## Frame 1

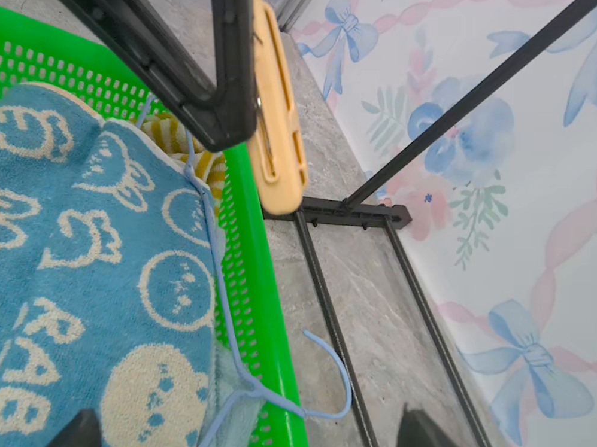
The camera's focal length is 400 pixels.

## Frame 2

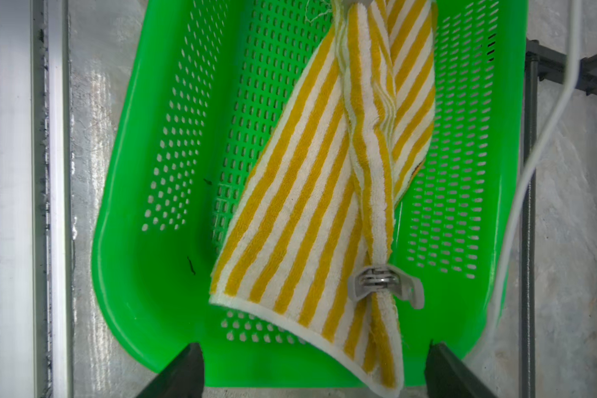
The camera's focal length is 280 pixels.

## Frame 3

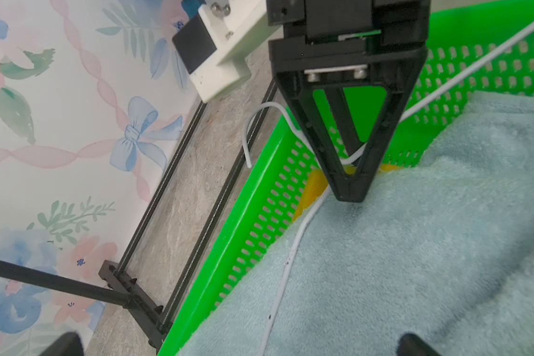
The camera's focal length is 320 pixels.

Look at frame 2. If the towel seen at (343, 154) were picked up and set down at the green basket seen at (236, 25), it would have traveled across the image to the left.
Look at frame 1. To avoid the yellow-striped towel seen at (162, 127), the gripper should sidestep right.
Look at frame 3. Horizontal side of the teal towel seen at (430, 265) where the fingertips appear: left
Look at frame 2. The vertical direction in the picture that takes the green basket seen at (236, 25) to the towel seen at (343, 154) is down.
